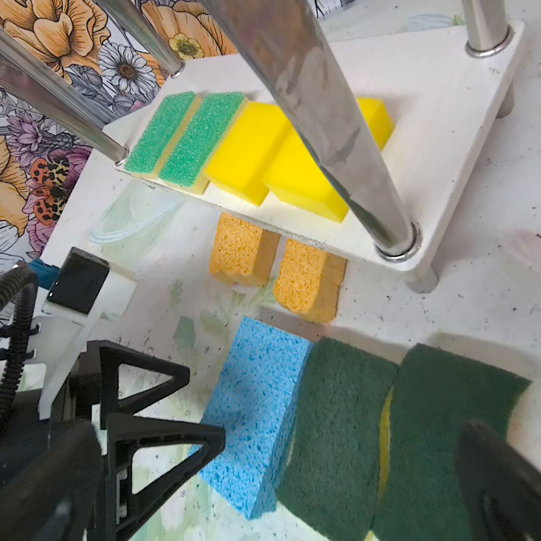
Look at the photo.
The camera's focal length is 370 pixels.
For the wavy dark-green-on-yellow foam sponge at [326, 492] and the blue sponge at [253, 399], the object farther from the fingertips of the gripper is the blue sponge.
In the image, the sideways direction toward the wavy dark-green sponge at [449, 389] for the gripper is right.
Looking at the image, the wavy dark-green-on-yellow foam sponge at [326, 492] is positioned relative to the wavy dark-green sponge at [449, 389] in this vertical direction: down.
